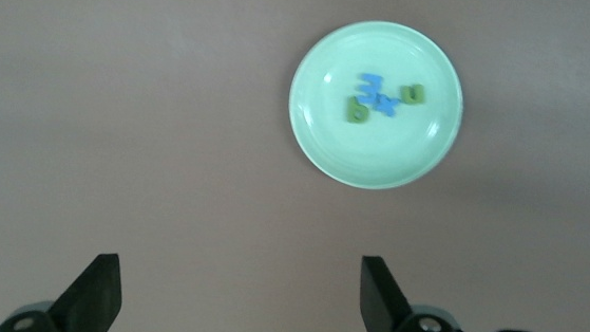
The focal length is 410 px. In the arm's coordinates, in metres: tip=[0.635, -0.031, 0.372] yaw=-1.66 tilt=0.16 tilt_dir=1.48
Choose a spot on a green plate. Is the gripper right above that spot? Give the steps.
Green plate: pixel (366, 148)
Where the gripper would land: (301, 149)
Error right in the image ≈ 0.081 m
Error up in the image ≈ -0.004 m
Image right, in the arm's axes = (cos(yaw), sin(yaw)) = (cos(-1.66), sin(-1.66)) = (-0.089, -0.996)
Image up, in the arm's axes = (-sin(yaw), cos(yaw)) = (0.996, -0.089)
Move = error right * image right + error up * image up = 0.081 * (-0.089, -0.996) + (-0.004) * (0.996, -0.089) = (-0.011, -0.080) m
Goal = tip + move = (0.635, -0.031) + (-0.011, -0.080) = (0.624, -0.111) m
Length of the move = sqrt((-0.011)^2 + (-0.080)^2) = 0.081 m
Lined up (within 0.02 m)? 0.081 >= 0.02, so no
